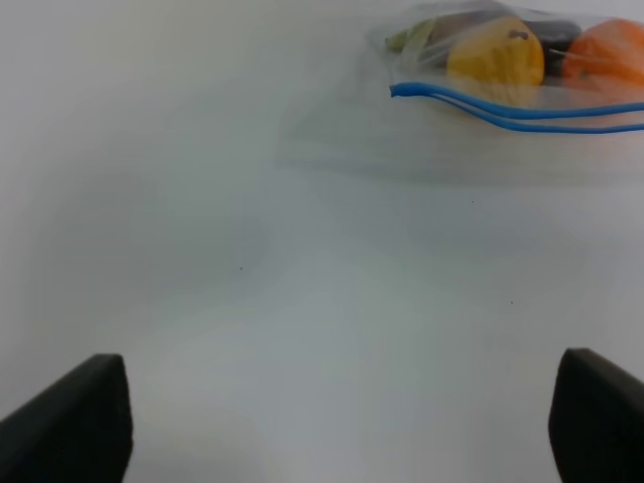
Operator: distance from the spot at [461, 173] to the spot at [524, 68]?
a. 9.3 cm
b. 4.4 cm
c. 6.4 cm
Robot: a
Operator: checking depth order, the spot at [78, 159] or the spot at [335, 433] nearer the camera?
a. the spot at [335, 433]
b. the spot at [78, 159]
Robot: a
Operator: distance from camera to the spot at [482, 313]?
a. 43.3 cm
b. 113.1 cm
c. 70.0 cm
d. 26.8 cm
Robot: a
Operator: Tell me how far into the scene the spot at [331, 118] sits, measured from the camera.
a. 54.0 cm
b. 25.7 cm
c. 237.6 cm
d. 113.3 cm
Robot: a
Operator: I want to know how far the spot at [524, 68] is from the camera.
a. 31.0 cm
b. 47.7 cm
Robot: b
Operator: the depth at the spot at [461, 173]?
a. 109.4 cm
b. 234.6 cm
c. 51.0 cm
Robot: c
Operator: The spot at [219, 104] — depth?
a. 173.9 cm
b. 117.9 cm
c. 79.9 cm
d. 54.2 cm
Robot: d
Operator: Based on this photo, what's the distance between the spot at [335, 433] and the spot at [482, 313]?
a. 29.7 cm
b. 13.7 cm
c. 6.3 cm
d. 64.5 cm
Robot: b
